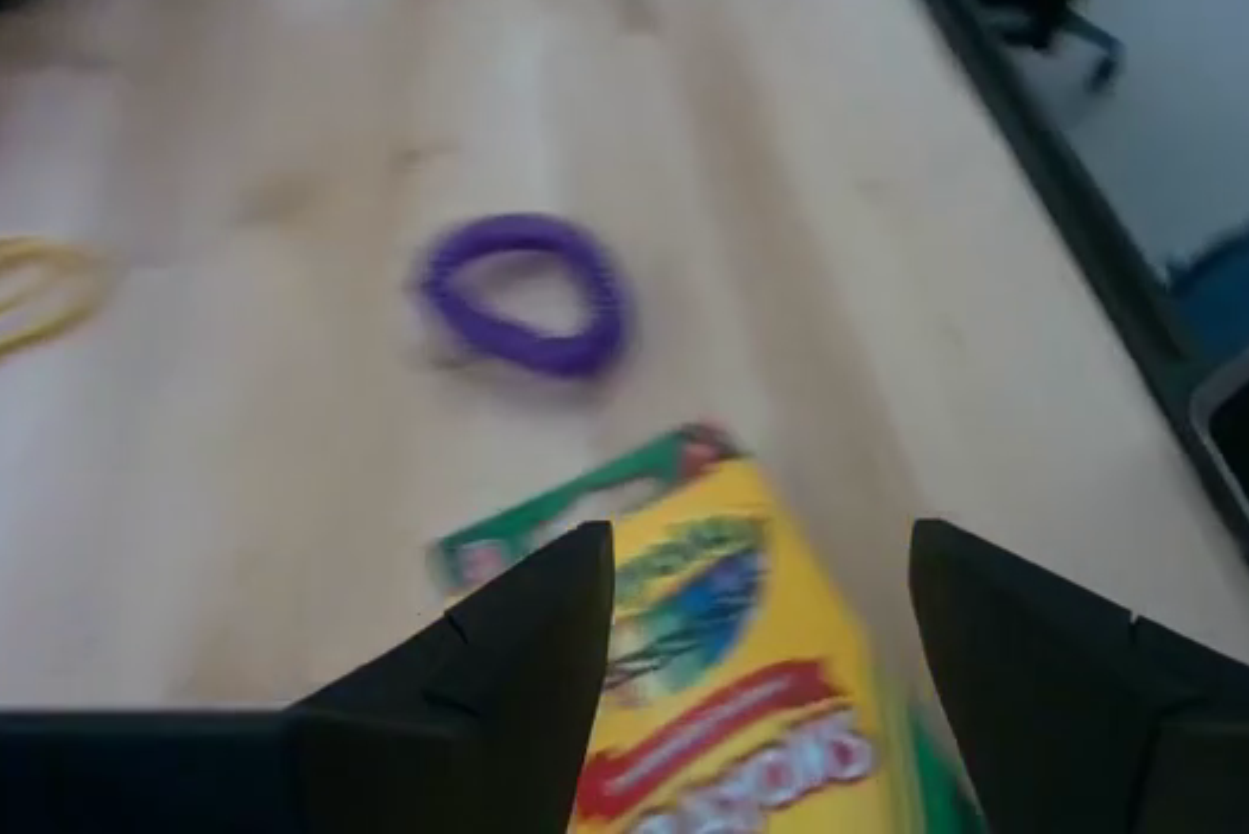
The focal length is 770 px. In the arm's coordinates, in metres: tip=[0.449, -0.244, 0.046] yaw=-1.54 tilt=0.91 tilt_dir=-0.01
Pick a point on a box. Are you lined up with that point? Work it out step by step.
Box: pixel (727, 656)
Spot straight below the gripper: (740, 639)
Offset right in the picture ≈ -0.002 m
Offset up in the picture ≈ -0.003 m
Picture right, in the arm's axes = (cos(yaw), sin(yaw)) = (cos(-1.54), sin(-1.54)) = (0.031, -1.000)
Picture up, in the arm's axes = (-sin(yaw), cos(yaw)) = (1.000, 0.031)
Move = offset right × picture right + offset up × picture up = -0.002 × (0.031, -1.000) + (-0.003) × (1.000, 0.031) = (-0.003, 0.002) m
Goal = tip + move = (0.449, -0.244) + (-0.003, 0.002) = (0.446, -0.242) m
Distance to move = √((-0.003)² + 0.002²) = 0.004 m
Lined up (within 0.02 m)? 0.004 < 0.02, so yes
